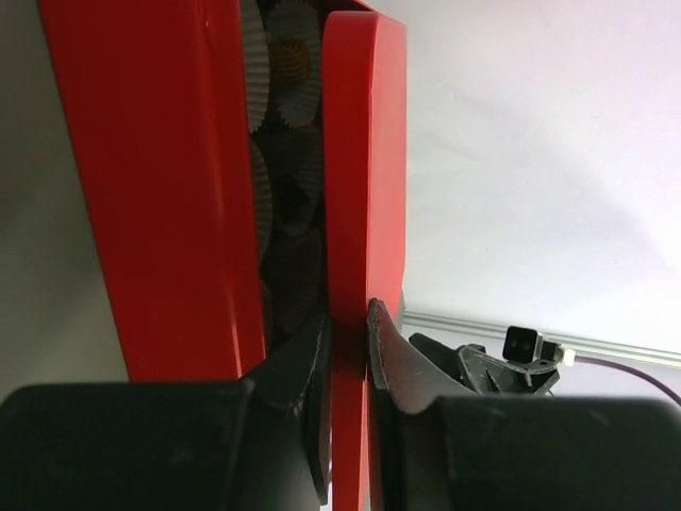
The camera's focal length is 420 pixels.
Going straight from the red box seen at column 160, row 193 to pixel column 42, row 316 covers 2.2 inches.
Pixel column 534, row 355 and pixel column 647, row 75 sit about 12.0 inches from each other.
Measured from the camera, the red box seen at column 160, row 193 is 5.3 inches away.
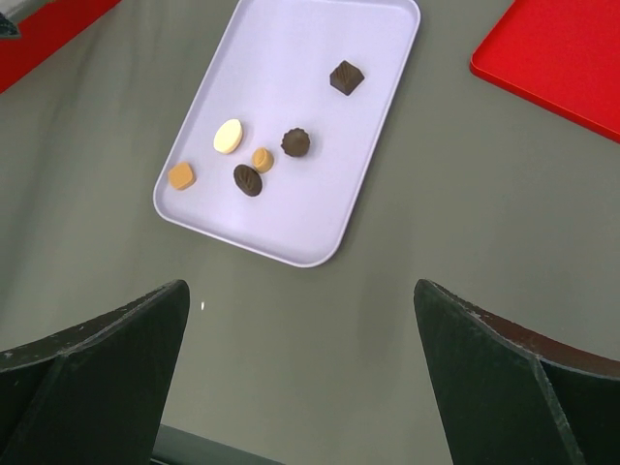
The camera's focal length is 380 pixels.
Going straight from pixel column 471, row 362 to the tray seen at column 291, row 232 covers 11.3 inches.
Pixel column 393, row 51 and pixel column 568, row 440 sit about 15.8 inches from each other.
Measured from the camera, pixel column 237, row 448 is 13.4 inches away.
